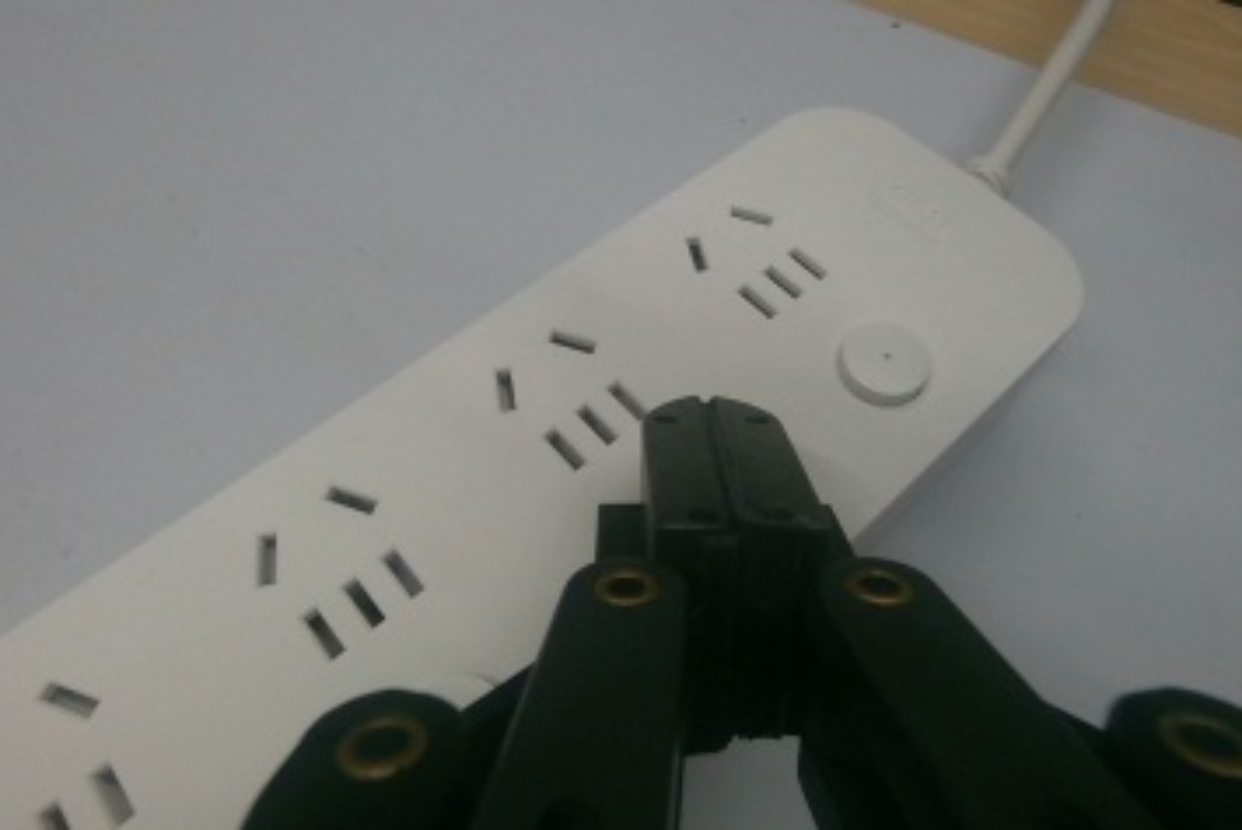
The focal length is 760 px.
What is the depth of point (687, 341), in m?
0.125
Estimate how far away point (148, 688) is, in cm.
9.8
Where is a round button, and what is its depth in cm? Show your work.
Position in the image: (890, 362)
Edges: (841, 354), (930, 376)
Apparent size = sqrt((930 - 841)^2 + (376 - 354)^2) = 92 px
Actual size ≈ 1.4 cm
Distance = focal length * actual size / apparent size = 760 * 1.4 / 92 = 11.6 cm
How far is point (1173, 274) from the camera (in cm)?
17.5
